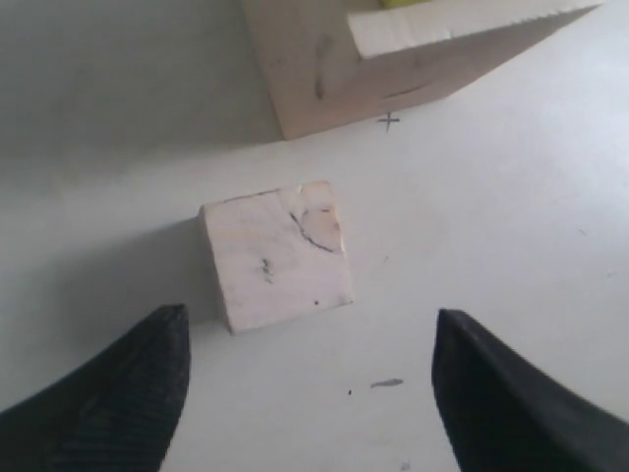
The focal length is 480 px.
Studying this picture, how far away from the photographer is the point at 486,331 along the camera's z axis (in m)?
0.10

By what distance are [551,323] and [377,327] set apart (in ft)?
0.27

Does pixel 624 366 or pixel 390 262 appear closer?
pixel 390 262

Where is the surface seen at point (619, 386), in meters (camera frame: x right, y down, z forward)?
(0.139, 0.078, 0.221)

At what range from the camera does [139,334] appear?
0.10 m

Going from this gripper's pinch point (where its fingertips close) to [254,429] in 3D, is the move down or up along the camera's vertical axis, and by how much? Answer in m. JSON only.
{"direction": "down", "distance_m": 0.045}

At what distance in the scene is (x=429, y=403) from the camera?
194 mm

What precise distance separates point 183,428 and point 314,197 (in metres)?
0.09

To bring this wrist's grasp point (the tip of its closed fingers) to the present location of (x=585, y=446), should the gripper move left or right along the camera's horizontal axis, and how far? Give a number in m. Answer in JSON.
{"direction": "right", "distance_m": 0.035}

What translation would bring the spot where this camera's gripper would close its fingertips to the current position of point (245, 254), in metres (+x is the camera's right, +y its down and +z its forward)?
(-0.021, -0.020, 0.021)

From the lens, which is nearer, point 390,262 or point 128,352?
point 128,352

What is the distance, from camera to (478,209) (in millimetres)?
209

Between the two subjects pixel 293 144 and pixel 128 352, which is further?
pixel 293 144

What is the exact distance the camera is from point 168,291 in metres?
0.17

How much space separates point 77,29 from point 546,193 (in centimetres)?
20.2

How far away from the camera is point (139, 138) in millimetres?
173

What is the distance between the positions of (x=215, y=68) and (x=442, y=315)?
12.4 centimetres

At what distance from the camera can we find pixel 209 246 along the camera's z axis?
0.472 feet

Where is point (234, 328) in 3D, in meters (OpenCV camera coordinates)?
(-0.022, 0.033, 0.139)

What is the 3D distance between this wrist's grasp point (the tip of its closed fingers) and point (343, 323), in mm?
69

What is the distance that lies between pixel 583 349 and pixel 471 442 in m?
0.15

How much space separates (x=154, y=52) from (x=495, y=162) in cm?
14.8

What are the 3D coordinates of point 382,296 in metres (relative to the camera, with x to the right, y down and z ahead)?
(0.028, 0.033, 0.193)

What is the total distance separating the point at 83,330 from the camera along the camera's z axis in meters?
0.16

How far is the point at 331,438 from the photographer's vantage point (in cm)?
18.1

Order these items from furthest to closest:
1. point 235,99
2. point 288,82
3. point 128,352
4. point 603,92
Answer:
1. point 603,92
2. point 235,99
3. point 288,82
4. point 128,352

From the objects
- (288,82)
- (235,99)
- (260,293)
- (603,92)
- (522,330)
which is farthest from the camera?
(603,92)
